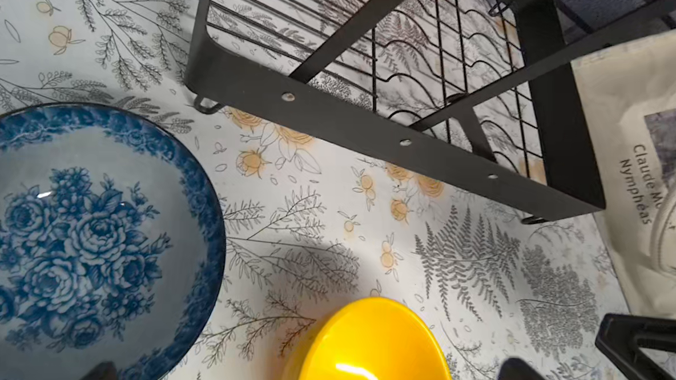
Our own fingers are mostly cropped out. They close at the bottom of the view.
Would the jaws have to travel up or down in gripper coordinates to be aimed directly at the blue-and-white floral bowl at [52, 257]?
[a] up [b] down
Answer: [b]
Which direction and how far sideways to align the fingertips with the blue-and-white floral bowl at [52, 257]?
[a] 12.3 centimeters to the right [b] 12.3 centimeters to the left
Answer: [b]
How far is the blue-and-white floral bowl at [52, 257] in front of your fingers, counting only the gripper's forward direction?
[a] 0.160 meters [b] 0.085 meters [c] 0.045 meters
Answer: [b]
